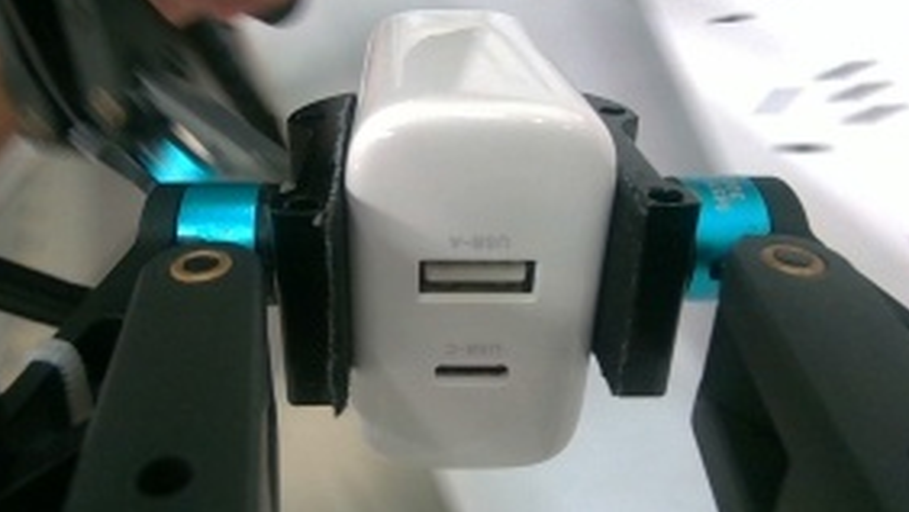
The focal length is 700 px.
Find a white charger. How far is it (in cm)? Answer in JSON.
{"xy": [481, 165], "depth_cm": 8.6}
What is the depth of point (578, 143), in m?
0.086
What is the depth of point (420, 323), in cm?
9.5
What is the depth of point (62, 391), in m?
0.070
